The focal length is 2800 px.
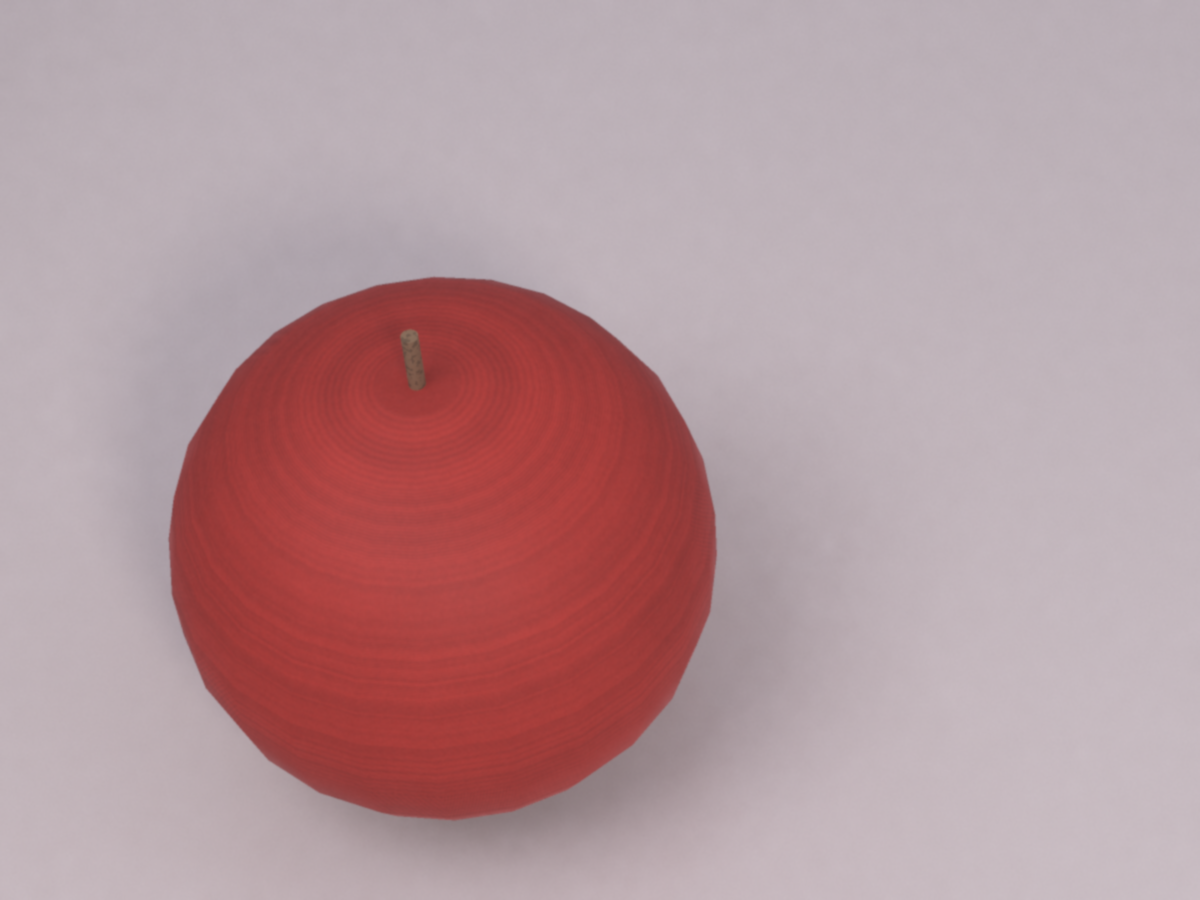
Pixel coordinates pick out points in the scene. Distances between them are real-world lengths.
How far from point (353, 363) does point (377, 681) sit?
0.046 metres

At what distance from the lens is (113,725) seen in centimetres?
45.8

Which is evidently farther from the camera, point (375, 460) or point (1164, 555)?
point (1164, 555)

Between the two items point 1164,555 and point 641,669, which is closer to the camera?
point 641,669

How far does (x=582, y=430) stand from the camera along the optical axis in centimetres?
39.9

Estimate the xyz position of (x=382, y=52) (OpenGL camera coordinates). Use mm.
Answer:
(-43, 79, -556)

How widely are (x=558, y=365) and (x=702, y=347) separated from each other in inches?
3.95

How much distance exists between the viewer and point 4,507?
488 mm

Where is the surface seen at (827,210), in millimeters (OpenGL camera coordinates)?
(42, 45, -522)

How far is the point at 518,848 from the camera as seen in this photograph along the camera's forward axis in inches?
17.27

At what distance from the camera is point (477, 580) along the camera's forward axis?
1.275 ft

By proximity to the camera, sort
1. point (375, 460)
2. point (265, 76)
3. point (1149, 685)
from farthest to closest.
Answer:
point (265, 76)
point (1149, 685)
point (375, 460)

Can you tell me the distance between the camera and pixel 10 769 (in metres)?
0.454

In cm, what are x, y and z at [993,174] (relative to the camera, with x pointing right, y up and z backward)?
(7.4, 5.2, -52.5)

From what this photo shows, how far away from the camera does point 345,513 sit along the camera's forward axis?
391 millimetres

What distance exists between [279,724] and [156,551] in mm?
85

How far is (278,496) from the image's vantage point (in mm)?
395

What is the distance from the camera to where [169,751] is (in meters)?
0.454

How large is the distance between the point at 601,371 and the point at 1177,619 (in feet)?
0.374

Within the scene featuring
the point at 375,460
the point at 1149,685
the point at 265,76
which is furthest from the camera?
the point at 265,76

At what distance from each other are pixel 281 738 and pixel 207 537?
31mm

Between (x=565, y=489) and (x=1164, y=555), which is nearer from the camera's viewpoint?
(x=565, y=489)

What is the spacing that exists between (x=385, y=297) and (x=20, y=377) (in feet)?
0.383
